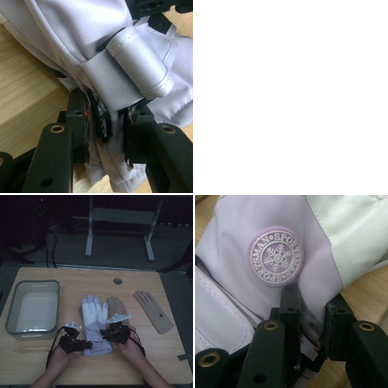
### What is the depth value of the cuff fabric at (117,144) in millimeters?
Approx. 90 mm

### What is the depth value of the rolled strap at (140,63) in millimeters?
Approx. 72 mm

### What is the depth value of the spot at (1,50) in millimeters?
Approx. 106 mm

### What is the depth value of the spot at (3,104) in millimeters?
Approx. 96 mm

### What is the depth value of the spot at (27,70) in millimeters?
Approx. 110 mm

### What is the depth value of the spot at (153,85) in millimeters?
Approx. 73 mm

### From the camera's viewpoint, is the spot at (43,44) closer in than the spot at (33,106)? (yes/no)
Yes

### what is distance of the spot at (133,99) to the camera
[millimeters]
Approx. 81 mm

